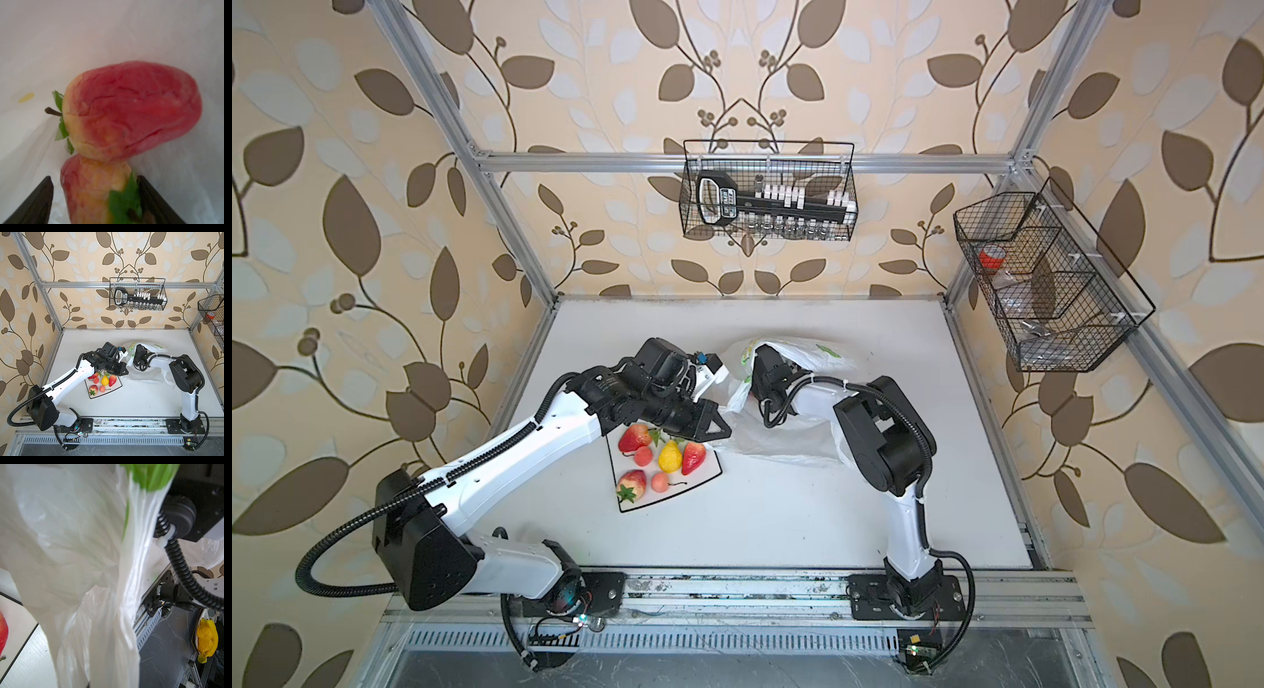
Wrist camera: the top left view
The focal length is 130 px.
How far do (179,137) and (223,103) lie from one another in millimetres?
28

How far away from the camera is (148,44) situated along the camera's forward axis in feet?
0.315

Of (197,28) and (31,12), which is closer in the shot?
(197,28)

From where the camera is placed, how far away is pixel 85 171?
8.1 cm

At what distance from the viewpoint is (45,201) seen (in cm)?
7.9

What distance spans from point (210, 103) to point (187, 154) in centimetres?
3.2

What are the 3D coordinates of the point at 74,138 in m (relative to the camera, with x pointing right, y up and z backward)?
(-0.025, -0.016, -0.083)

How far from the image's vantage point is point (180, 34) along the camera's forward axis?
8.8cm

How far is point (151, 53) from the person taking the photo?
0.096m

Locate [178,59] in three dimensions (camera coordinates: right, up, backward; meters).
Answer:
(0.041, 0.032, -0.088)

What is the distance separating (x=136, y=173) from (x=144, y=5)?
11.8 cm

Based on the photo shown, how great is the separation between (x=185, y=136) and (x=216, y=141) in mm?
15

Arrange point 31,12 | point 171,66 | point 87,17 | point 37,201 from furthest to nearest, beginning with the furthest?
point 31,12, point 87,17, point 171,66, point 37,201

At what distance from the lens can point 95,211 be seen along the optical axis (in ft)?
0.246

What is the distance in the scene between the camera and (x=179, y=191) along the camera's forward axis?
0.094 metres

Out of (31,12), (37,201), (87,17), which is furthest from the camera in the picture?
(31,12)

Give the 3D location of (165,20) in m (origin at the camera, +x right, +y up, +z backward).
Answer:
(0.035, 0.058, -0.091)

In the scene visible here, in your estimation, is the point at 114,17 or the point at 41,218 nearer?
the point at 41,218

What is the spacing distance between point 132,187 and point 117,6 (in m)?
0.126

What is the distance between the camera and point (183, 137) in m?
0.090

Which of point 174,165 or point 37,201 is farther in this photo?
point 174,165

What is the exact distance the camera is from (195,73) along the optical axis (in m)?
0.085
